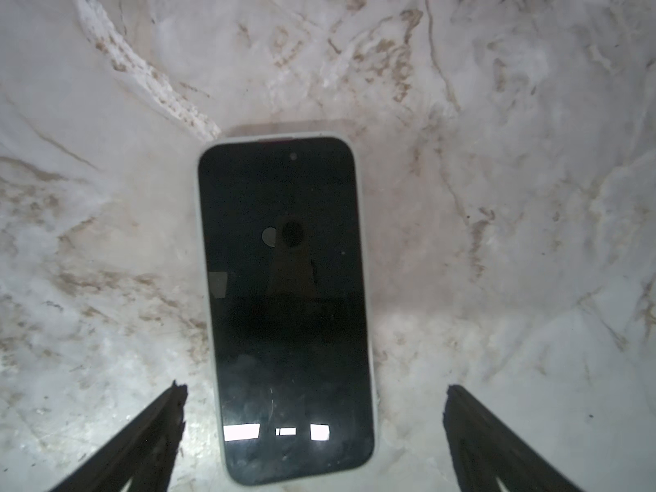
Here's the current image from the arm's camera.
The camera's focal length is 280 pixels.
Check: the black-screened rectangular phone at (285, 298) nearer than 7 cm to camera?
No

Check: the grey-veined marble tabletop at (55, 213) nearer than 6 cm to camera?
No

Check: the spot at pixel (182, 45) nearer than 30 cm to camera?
Yes

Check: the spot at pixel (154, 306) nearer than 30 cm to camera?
Yes

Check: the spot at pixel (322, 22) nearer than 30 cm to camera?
Yes

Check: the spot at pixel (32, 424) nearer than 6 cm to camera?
No

